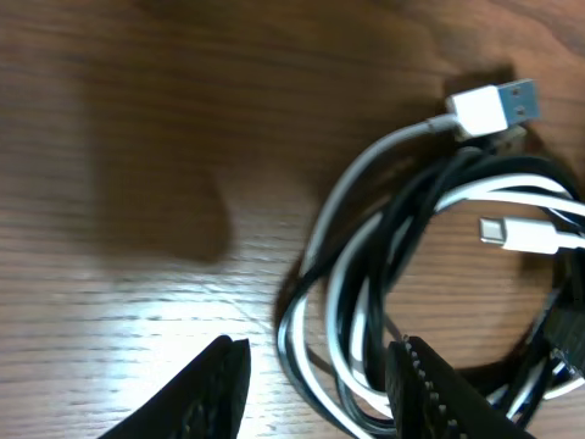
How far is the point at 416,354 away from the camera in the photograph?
0.270 feet

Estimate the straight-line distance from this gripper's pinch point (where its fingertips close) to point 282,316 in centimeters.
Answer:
3.1

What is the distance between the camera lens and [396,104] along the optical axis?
4.57 inches

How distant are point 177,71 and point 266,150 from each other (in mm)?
30

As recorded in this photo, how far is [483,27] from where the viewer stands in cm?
11.5

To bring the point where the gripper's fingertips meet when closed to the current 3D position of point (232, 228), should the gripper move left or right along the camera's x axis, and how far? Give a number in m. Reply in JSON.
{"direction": "left", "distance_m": 0.023}

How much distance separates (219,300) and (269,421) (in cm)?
5.1

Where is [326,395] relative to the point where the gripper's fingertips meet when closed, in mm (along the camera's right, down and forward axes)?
(6, 26, 39)

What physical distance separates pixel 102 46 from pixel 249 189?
0.160ft

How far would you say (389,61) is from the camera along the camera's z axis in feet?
0.368

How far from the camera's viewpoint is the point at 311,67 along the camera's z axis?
0.354 feet

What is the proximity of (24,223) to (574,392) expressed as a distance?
0.224 meters

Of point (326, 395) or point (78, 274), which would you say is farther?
point (326, 395)

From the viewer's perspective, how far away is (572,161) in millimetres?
137

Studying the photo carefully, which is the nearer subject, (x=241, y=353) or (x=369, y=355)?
(x=241, y=353)

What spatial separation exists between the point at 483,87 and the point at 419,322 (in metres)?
0.083

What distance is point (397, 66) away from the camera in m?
0.113

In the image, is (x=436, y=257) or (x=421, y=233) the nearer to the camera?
(x=421, y=233)

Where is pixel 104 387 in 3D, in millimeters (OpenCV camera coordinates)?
(-55, 49, 120)

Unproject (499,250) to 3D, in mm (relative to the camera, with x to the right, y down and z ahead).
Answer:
(76, 11, 140)

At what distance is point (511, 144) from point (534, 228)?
0.028 meters

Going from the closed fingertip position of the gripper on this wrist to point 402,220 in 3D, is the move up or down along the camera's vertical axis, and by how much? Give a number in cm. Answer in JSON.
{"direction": "up", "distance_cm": 3.4}

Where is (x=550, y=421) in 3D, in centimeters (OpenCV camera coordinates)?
(12.0, 9.4, 17.5)

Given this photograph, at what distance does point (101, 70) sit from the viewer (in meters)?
0.097

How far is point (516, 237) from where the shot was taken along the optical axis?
0.114m
